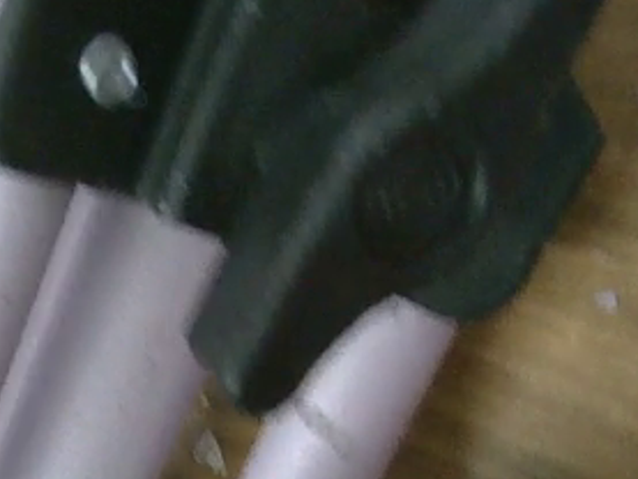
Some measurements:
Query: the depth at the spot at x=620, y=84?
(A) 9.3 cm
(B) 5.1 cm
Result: (A) 9.3 cm
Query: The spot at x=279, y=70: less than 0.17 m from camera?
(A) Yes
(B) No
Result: (A) Yes
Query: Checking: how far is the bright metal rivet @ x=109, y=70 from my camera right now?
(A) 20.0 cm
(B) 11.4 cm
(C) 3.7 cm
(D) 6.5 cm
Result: (D) 6.5 cm
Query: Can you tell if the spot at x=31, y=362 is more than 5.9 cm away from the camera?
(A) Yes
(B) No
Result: (A) Yes
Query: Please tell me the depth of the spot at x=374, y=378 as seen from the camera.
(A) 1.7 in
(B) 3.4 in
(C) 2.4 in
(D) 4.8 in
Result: (B) 3.4 in
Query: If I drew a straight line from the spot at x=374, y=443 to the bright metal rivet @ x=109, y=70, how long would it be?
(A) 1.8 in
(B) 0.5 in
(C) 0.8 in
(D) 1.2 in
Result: (A) 1.8 in
